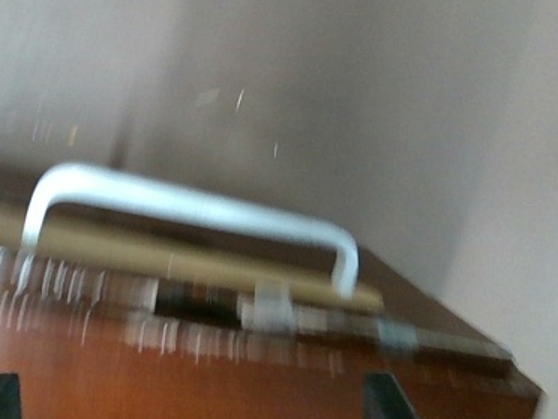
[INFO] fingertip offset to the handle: Left 0.057 metres / up 0.045 metres / forward 0.112 metres.
